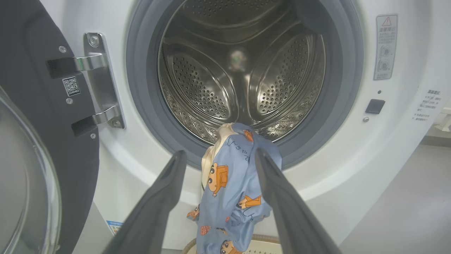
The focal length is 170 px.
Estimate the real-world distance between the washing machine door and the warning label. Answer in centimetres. 44.3 cm.
